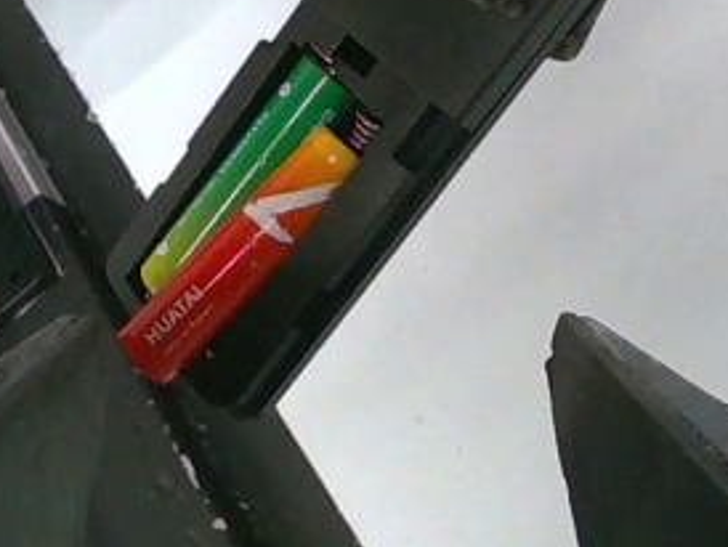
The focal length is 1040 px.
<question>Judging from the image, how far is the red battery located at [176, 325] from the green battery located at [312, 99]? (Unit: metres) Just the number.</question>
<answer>0.038</answer>
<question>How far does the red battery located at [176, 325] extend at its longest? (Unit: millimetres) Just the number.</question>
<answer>44</answer>
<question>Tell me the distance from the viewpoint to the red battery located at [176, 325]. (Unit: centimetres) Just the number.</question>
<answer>14.9</answer>
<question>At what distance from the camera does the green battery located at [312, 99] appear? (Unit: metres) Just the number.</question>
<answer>0.152</answer>
